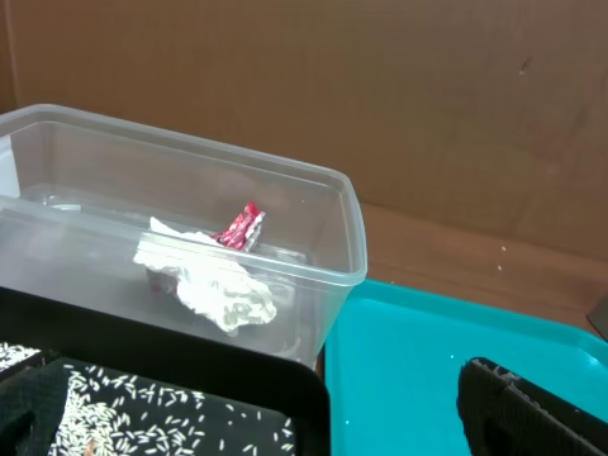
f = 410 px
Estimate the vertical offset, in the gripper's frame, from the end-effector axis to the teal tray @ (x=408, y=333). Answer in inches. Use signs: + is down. 7.1
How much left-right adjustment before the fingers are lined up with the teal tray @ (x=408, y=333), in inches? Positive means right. 5.2
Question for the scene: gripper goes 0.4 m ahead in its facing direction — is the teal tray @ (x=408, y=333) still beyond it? no
